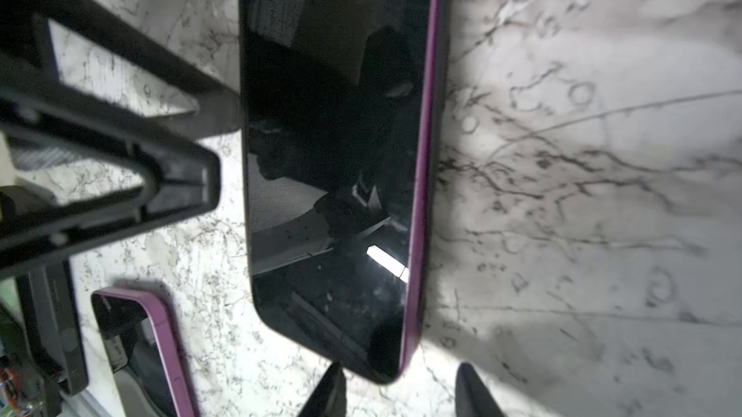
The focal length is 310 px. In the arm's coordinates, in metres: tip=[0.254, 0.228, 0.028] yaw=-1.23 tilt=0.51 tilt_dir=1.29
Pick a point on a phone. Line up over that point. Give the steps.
Phone: at (344, 1)
Going straight down, the gripper lands at: (405, 370)
Offset right in the image ~ -0.020 m
Offset up in the image ~ 0.105 m
Image right, in the arm's axes = (cos(yaw), sin(yaw)) = (cos(-1.23), sin(-1.23)) = (0.334, -0.942)
Image up, in the arm's axes = (-sin(yaw), cos(yaw)) = (0.942, 0.334)
Move = offset right * image right + offset up * image up = -0.020 * (0.334, -0.942) + 0.105 * (0.942, 0.334) = (0.092, 0.054) m
Target = tip + move = (0.254, 0.228) + (0.092, 0.054) = (0.346, 0.282) m
Distance to move = sqrt(0.092**2 + 0.054**2) = 0.107 m
Lined up already (within 0.02 m)? 0.107 >= 0.02, so no
